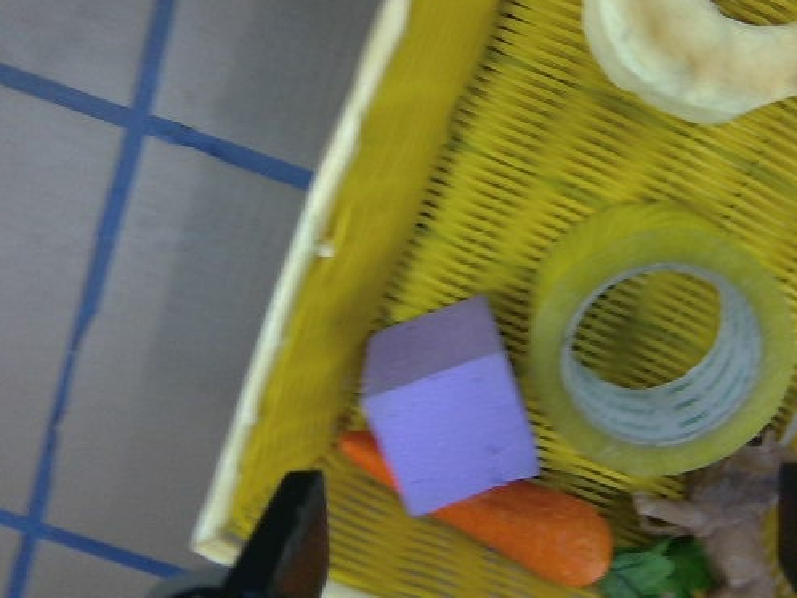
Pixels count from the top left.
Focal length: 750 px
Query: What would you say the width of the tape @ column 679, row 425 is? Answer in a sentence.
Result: Edge to edge, the tape @ column 679, row 425 spans 11.1 centimetres.
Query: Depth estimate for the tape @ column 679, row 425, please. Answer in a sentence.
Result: In camera coordinates, the tape @ column 679, row 425 has a depth of 32.9 centimetres.
